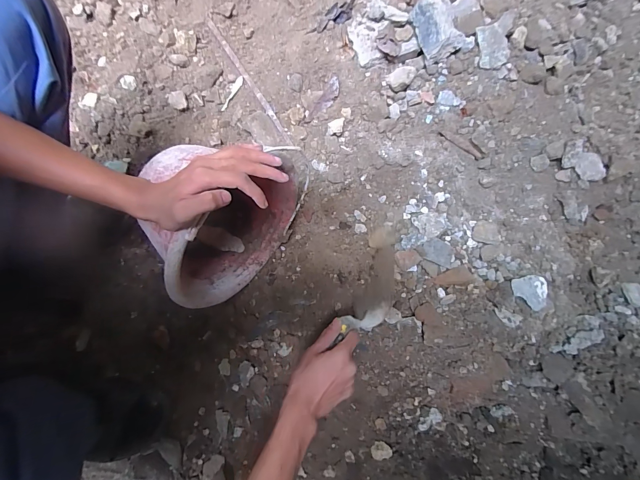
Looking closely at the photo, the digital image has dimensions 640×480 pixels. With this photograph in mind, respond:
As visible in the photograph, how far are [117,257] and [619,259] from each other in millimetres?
929

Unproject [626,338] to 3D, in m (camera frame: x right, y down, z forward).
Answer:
(0.517, 0.165, 0.538)

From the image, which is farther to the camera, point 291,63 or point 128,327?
point 291,63

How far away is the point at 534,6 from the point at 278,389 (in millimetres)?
910

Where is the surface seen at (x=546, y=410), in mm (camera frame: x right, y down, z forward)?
(390, 294, 550)

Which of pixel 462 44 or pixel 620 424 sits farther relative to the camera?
pixel 462 44

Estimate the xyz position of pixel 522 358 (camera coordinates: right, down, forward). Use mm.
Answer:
(347, 203, 547)

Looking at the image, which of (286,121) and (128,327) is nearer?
(128,327)

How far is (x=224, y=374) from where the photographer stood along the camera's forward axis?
0.562 m

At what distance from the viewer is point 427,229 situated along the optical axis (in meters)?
0.572

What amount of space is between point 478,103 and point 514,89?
0.242ft

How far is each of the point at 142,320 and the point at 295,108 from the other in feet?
1.608

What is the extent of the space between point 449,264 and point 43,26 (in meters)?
0.612

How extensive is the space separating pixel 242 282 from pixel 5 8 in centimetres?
41.3

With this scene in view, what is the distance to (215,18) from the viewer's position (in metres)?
0.683

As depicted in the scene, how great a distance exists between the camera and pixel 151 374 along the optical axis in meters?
0.552

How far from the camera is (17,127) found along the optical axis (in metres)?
0.303

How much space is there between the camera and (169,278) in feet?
1.285

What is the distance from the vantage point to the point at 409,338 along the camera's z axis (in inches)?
22.29

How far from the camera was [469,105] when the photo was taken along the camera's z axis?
0.626 meters

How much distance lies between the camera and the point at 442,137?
2.006ft
